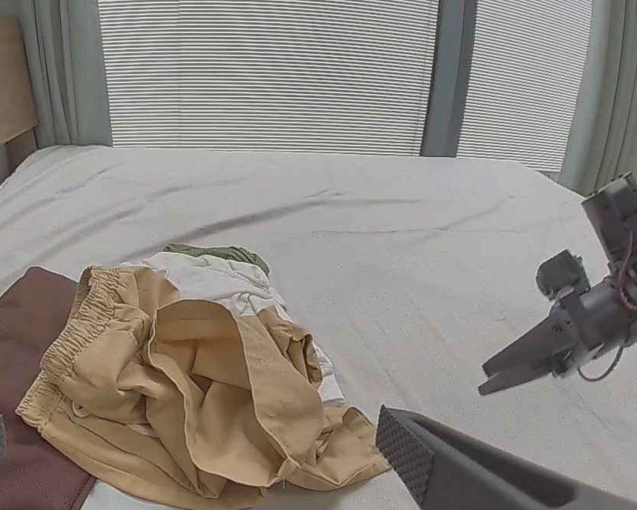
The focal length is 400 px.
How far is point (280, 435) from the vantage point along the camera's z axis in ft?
1.033

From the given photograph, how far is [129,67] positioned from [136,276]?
115.6cm

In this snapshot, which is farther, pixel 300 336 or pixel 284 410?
pixel 300 336

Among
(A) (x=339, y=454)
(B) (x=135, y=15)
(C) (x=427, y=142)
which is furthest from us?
(C) (x=427, y=142)

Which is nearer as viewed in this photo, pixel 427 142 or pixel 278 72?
pixel 278 72

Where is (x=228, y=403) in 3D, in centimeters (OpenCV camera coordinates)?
(-7.1, 12.8, 33.0)

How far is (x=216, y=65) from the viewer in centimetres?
133.0

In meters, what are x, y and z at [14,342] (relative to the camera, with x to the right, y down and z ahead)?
(-0.298, 0.098, 0.322)

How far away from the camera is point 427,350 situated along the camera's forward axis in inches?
22.32

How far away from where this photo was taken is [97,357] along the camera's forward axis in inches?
11.52

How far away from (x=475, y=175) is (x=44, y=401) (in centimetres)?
145.8

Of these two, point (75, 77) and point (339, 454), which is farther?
point (75, 77)

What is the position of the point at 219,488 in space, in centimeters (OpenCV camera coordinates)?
(-7.1, 19.7, 30.7)

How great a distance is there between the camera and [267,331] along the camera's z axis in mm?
380

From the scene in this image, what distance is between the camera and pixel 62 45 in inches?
38.87

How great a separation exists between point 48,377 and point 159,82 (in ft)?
4.215

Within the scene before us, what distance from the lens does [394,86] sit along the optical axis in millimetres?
1613

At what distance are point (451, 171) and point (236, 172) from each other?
76.6 centimetres

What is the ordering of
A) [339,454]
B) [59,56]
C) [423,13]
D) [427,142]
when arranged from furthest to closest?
[427,142] > [423,13] > [59,56] > [339,454]

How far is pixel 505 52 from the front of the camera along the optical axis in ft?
5.242

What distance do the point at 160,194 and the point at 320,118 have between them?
34.22 inches

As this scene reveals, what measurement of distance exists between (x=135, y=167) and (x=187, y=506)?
97.6cm

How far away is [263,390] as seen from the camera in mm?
327
